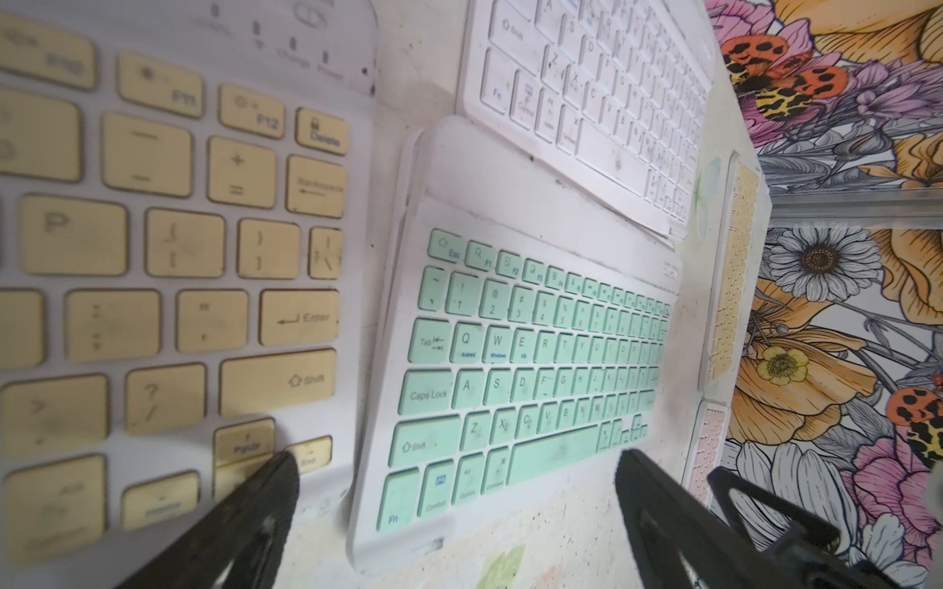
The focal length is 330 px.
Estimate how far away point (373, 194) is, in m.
0.104
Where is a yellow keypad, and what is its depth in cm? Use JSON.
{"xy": [168, 239], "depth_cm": 7.3}
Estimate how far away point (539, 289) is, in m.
0.162
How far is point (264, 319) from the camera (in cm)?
8.7
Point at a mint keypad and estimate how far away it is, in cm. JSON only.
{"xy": [519, 367], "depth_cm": 15.9}
